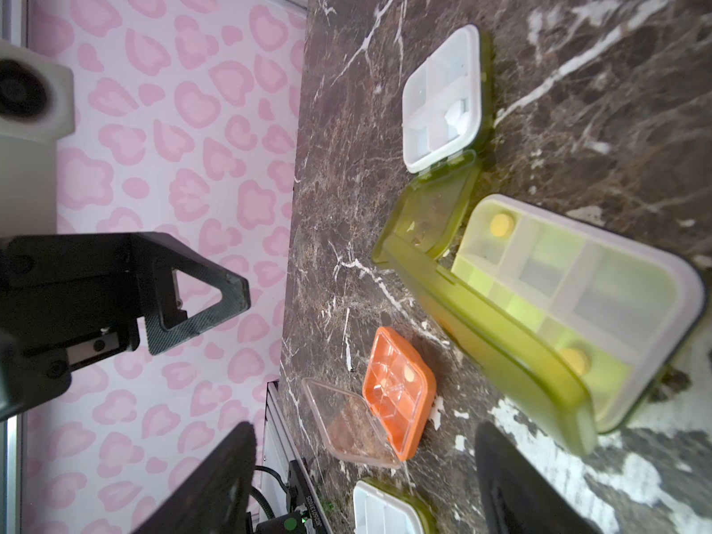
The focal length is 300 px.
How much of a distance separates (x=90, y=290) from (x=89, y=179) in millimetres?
462

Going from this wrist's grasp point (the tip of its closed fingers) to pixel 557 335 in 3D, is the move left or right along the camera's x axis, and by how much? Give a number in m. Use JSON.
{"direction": "right", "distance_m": 0.078}

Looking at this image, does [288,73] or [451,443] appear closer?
[451,443]

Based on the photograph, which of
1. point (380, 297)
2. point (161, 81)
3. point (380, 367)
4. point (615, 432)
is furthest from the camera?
point (161, 81)

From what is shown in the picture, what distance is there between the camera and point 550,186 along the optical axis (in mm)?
141

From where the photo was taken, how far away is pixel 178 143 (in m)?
0.536

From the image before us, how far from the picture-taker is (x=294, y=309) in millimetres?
508

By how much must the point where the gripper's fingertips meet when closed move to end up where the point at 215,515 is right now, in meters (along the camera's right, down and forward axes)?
(-0.036, 0.005, -0.023)

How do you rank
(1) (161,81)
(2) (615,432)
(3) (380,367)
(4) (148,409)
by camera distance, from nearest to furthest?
(2) (615,432) < (3) (380,367) < (1) (161,81) < (4) (148,409)

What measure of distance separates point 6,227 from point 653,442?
10.81 inches

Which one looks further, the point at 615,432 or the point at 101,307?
the point at 101,307

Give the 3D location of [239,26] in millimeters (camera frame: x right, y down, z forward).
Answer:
(-213, -412, 553)

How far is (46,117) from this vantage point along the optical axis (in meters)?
0.127

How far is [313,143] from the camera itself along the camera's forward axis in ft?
1.511

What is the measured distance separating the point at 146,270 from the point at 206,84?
19.88 inches

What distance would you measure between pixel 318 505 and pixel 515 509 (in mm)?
384

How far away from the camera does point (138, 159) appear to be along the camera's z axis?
513 mm

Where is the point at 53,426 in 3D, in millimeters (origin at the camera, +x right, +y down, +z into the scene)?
(-501, 246, 504)

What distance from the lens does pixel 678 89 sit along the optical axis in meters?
0.103

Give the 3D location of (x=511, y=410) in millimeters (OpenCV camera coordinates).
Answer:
(81, 69, 153)

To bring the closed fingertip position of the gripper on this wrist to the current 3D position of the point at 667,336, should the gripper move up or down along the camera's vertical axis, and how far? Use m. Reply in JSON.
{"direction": "up", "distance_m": 0.031}

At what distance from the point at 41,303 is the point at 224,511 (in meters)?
0.132

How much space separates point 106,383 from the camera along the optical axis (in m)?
0.529

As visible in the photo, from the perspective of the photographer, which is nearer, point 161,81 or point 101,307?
point 101,307

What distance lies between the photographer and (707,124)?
3.79 inches

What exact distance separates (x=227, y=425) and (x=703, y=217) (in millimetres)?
729

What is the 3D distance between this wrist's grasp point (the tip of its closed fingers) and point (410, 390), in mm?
121
